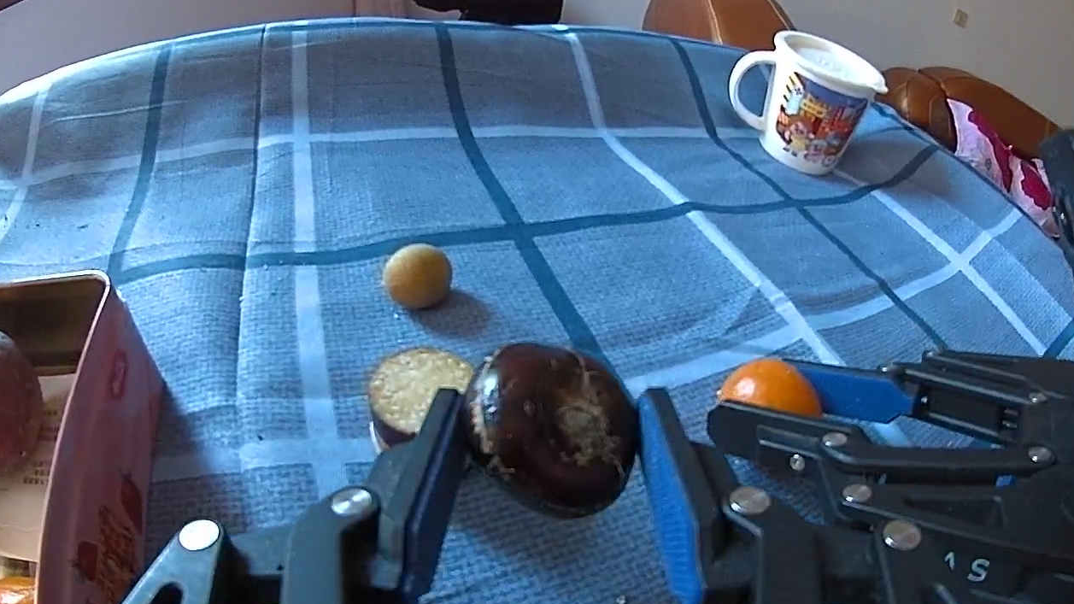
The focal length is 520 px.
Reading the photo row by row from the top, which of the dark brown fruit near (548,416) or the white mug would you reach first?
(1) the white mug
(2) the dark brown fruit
1
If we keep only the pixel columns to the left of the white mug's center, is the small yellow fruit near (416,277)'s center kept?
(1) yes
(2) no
1
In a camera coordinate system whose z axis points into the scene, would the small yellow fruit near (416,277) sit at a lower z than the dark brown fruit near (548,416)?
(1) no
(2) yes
1
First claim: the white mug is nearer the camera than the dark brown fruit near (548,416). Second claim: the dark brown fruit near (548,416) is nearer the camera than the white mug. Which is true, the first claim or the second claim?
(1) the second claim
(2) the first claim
1
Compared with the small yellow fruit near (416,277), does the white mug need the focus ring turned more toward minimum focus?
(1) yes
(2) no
2
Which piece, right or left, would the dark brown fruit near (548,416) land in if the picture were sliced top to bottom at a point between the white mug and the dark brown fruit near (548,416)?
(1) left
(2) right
1
